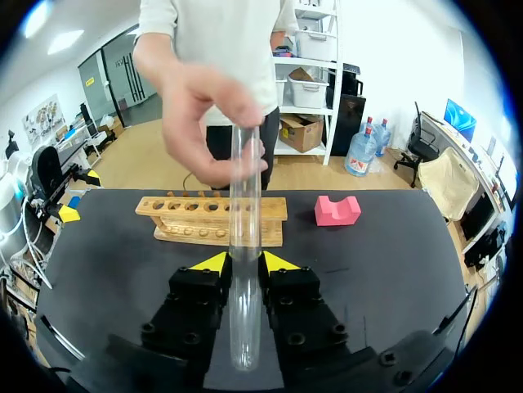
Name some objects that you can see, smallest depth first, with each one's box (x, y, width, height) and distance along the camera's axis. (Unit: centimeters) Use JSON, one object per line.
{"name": "pink foam block", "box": [315, 196, 46, 30], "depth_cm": 28.2}
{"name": "wooden test tube rack", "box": [136, 196, 152, 51], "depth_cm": 29.3}
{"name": "white metal shelf", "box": [274, 56, 63, 14], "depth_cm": 96.3}
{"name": "white plastic storage bin", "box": [276, 79, 10, 27], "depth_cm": 109.0}
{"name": "white plastic storage bin", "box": [288, 76, 41, 32], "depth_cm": 112.7}
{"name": "white metal shelf", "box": [279, 95, 54, 20], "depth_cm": 123.7}
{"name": "large blue water bottle", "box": [345, 124, 32, 53], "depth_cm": 126.3}
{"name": "cardboard box", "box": [279, 115, 45, 37], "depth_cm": 135.5}
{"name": "large blue water bottle", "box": [374, 119, 17, 38], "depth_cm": 144.2}
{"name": "white metal shelf", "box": [275, 138, 51, 18], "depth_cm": 154.4}
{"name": "cardboard box", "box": [109, 116, 15, 22], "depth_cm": 274.2}

